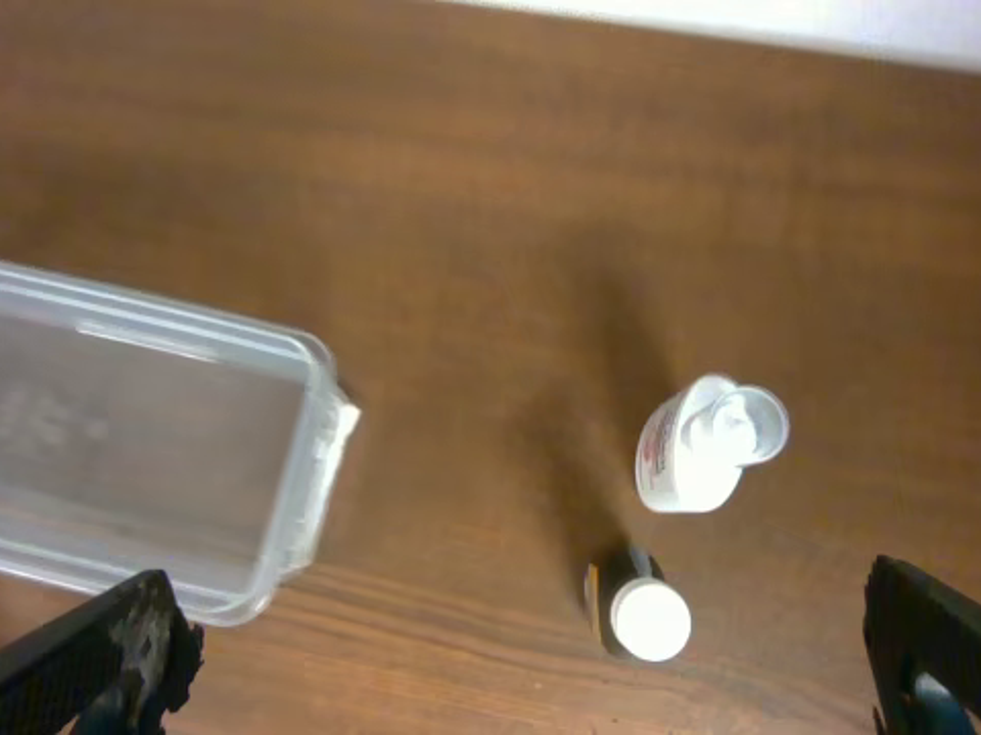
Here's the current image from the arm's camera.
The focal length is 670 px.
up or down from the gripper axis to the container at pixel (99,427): down
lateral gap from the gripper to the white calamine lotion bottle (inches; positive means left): -3.5
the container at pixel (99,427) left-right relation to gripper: left
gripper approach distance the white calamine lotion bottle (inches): 6.4
